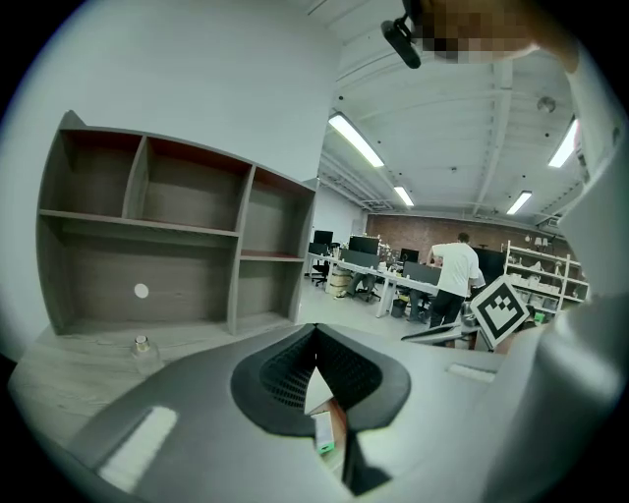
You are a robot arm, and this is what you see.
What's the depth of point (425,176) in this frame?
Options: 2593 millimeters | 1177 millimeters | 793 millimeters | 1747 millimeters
2593 millimeters
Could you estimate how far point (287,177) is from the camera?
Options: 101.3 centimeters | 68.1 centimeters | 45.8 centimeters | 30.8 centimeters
45.8 centimeters
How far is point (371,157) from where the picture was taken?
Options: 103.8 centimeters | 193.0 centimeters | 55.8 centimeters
193.0 centimeters
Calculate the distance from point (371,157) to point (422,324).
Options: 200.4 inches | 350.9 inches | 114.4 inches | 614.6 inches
114.4 inches
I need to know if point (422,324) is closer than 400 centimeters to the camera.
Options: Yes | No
Yes
